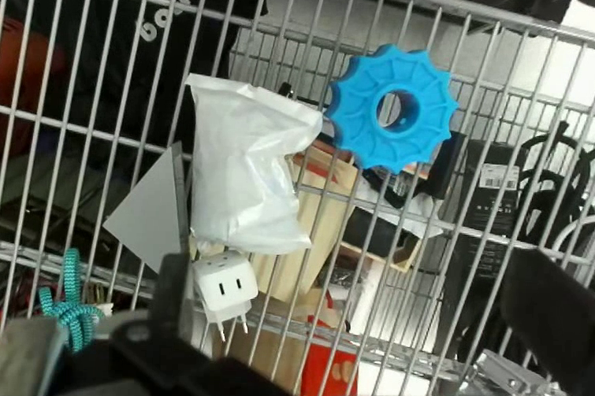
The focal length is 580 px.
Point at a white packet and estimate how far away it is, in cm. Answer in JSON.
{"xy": [256, 127], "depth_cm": 40.2}
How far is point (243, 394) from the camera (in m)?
0.091
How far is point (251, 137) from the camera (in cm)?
40.3
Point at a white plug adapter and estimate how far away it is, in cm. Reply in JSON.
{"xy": [224, 272], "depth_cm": 43.5}
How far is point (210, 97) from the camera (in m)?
0.419
